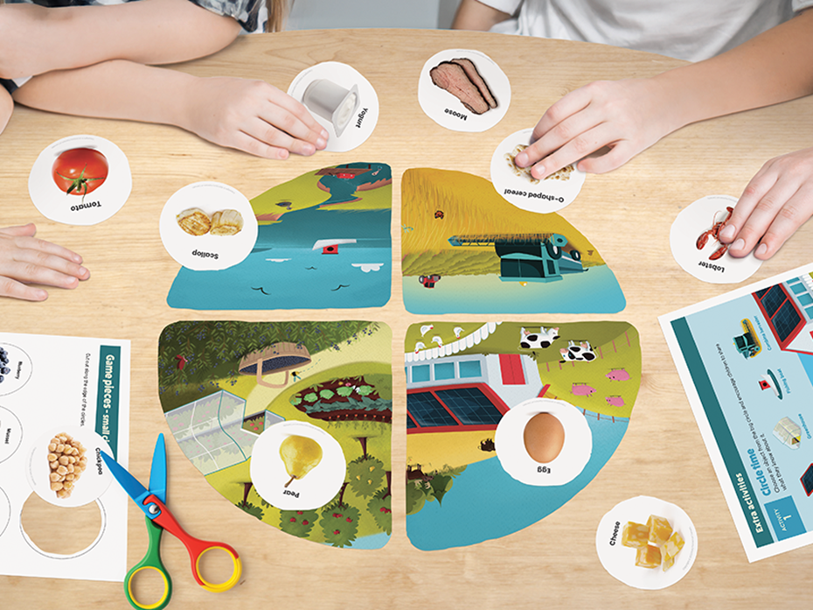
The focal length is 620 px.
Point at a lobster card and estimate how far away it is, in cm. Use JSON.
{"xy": [707, 243], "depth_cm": 55.7}
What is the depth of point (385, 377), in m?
0.52
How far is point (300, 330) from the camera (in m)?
0.54
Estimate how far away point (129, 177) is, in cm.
57.7
